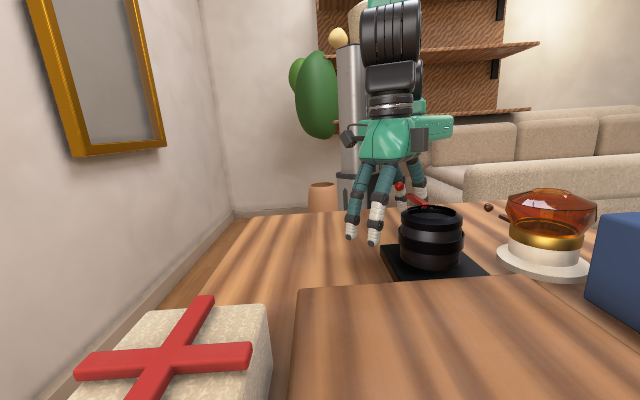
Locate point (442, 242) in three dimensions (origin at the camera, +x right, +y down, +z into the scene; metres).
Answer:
(0.133, 0.046, 0.293)

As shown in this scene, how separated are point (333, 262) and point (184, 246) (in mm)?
1922

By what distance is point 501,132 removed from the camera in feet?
7.53

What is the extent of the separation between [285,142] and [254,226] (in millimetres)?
2436

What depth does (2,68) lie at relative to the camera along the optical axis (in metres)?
0.89

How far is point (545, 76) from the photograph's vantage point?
9.058 feet

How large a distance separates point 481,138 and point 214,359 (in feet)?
8.73

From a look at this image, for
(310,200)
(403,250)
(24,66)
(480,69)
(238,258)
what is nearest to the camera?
(403,250)

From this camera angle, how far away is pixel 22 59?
0.95 meters

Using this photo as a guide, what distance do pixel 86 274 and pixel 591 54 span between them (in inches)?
173.56

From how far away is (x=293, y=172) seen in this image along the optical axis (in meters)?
2.96

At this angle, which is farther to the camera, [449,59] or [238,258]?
[449,59]

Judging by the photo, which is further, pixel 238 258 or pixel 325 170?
pixel 325 170

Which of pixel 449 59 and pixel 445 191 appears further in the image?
pixel 449 59

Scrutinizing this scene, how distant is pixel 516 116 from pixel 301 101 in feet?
6.38

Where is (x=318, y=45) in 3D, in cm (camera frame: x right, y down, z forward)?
(-1.4, -145.1, 254.3)

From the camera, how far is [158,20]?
1844 mm

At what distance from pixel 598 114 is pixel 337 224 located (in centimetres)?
322.5

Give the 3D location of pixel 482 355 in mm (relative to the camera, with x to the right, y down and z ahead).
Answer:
(113, 108, 188)

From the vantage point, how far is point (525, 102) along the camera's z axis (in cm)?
282.2

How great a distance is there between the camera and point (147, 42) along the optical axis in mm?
1701

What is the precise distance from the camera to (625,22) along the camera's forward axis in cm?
264.9

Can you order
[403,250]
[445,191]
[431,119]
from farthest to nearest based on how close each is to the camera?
1. [445,191]
2. [431,119]
3. [403,250]
